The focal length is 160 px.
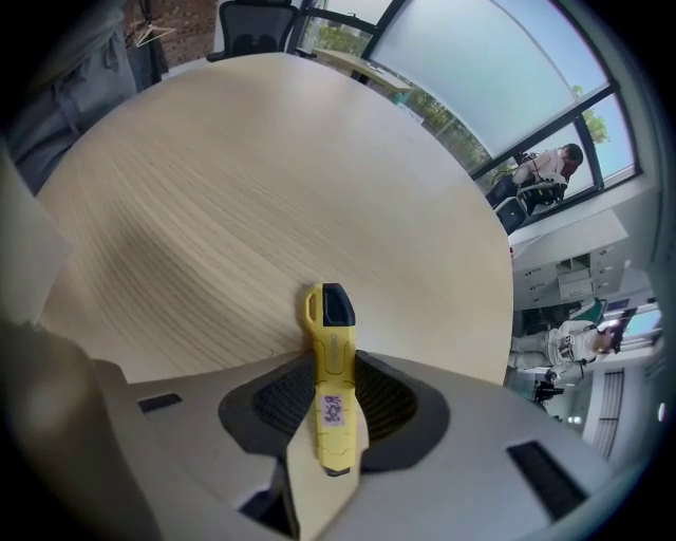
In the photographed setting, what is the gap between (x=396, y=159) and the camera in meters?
0.24
